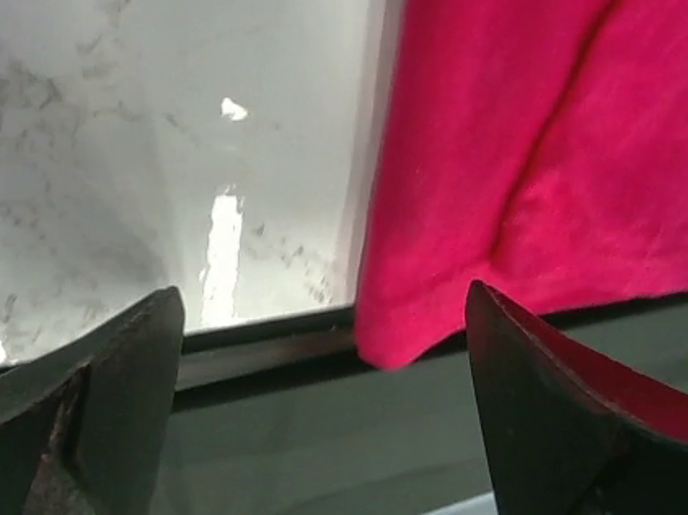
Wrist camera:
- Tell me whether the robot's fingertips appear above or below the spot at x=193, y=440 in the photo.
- Above
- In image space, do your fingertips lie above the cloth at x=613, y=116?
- No
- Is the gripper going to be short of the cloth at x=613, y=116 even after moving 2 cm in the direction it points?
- Yes
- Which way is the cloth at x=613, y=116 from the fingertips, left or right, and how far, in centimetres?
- Right by 7.6 cm
